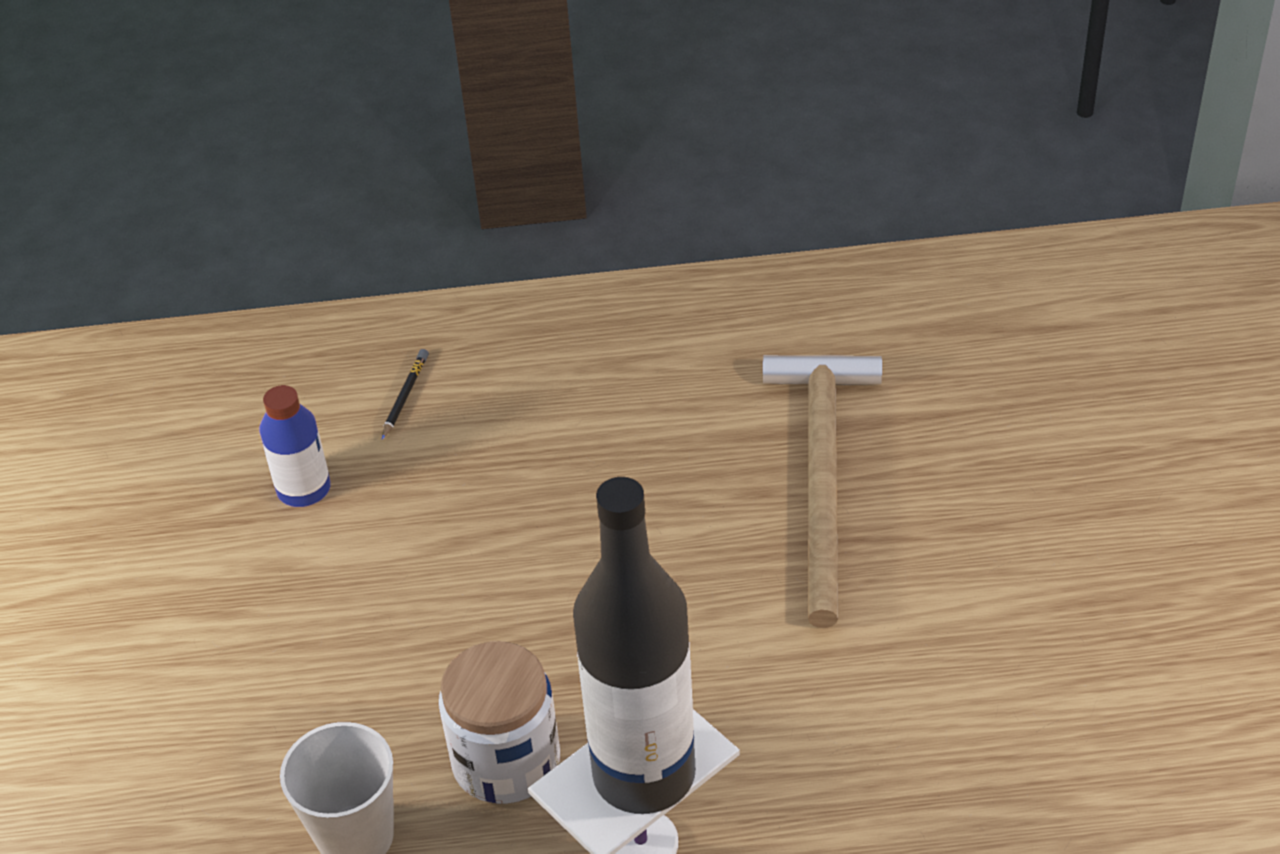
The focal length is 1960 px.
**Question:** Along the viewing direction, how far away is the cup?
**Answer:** Roughly 5 feet

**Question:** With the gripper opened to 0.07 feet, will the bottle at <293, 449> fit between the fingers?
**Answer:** No

